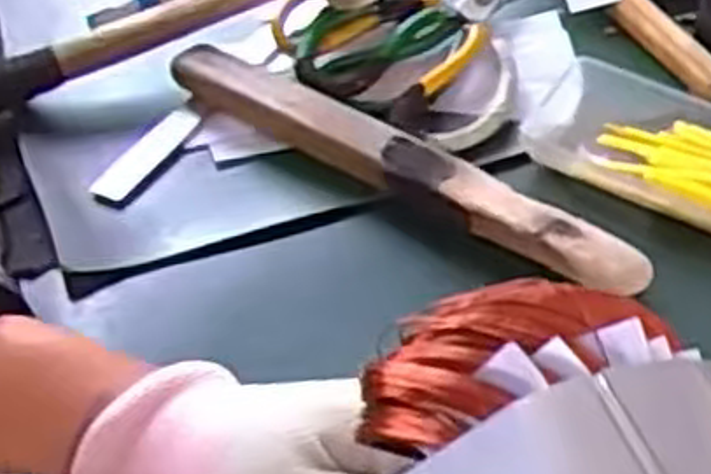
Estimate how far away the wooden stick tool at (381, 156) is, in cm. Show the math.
Edge pixels: (173, 57), (652, 282)
True size across the line of sight: about 26.0 cm
Apparent size = sqrt((652 - 173)^2 + (282 - 57)^2) = 529 px
Focal length: about 1220 px
Depth = focal length * true size / apparent size = 1220 * 26.0 / 529 = 60.0 cm
